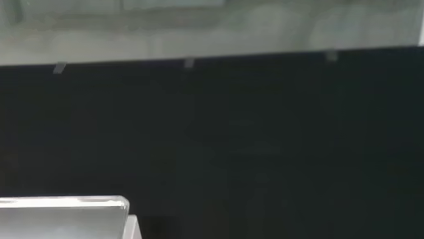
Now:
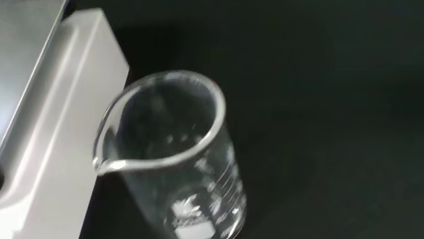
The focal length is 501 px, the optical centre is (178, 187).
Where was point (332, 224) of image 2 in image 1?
out of view
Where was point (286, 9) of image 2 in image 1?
[226, 216]
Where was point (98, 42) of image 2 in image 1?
[135, 233]
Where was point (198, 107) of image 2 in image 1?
out of view
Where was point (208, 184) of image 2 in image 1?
out of view
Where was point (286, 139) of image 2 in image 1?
out of view
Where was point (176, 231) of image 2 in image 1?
out of view
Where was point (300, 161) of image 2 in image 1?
out of view
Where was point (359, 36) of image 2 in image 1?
[263, 237]
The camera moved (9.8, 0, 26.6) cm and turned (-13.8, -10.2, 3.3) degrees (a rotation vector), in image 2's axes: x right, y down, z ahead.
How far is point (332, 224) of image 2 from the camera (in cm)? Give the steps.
In image 1: out of view, so can't triangulate
Depth by eye ≈ 24.0 cm
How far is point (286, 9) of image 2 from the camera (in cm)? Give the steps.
In image 1: (226, 216)
Lens distortion: small
Without the rotation = (226, 216) rotated by (13.8, 10.2, -3.3) degrees = (319, 87)
Disparity in y = 87 − 9 = 78 px
Pixels from centre = 87 − 187 = -100 px
Depth = (focal length × move down − pixels from centre × move ahead) ÷ disparity = (501 × 0 − (-100) × 26.6) ÷ 78 = (0 − (-2660)) ÷ 78 = 2660 ÷ 78 = 34.1 cm
